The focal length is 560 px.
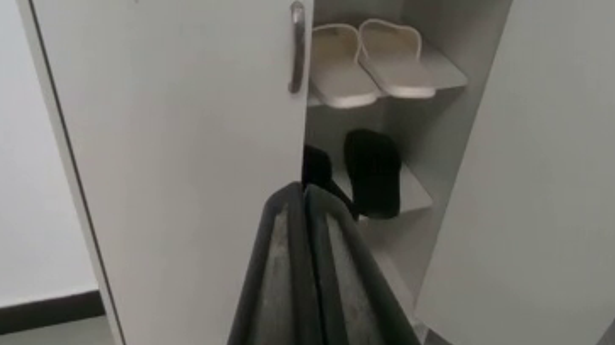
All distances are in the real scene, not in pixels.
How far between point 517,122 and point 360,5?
297 millimetres

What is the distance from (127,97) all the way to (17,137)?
0.368 metres

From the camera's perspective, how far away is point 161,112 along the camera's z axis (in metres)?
0.501

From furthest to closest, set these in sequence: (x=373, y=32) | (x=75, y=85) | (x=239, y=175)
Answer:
1. (x=373, y=32)
2. (x=239, y=175)
3. (x=75, y=85)

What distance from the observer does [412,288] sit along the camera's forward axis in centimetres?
91.2

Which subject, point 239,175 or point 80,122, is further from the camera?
point 239,175

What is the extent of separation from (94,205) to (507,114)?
455 mm

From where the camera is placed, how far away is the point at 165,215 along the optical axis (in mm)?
576

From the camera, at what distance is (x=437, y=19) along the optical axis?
2.471 feet

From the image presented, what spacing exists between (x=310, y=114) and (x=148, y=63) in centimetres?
43.8

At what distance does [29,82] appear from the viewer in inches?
27.97

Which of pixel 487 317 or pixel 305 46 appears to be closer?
pixel 305 46

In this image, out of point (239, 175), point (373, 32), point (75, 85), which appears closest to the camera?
point (75, 85)

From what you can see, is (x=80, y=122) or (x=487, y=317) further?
(x=487, y=317)

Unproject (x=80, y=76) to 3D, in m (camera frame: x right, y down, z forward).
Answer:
(-0.187, -0.079, 0.452)

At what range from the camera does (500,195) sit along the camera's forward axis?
2.276 feet

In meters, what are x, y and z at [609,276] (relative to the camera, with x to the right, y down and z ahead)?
(0.330, 0.116, 0.632)

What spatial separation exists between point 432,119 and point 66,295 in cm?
68.5

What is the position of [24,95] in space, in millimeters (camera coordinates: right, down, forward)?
(-376, -103, 722)

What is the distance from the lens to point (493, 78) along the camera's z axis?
25.35 inches

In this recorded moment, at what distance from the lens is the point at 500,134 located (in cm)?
66.1

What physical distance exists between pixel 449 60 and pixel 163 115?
0.395 m

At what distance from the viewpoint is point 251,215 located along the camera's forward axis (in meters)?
0.622
